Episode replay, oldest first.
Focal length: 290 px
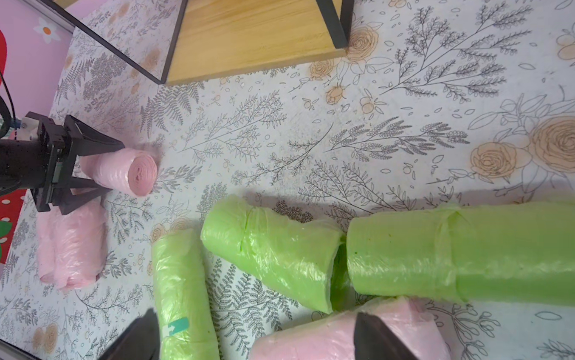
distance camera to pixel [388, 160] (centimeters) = 26.5
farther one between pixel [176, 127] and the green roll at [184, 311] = pixel [176, 127]
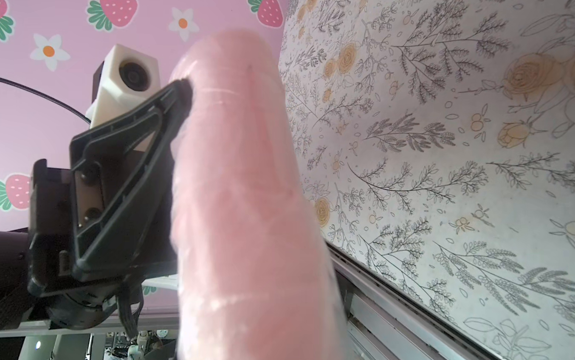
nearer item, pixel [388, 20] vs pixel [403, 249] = pixel [403, 249]
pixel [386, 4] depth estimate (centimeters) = 34.7
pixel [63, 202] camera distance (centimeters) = 11.7
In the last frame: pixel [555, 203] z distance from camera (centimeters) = 19.9
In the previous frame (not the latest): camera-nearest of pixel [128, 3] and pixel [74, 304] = pixel [74, 304]
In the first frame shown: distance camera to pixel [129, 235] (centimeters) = 38.5
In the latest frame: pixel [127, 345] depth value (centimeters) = 70.2
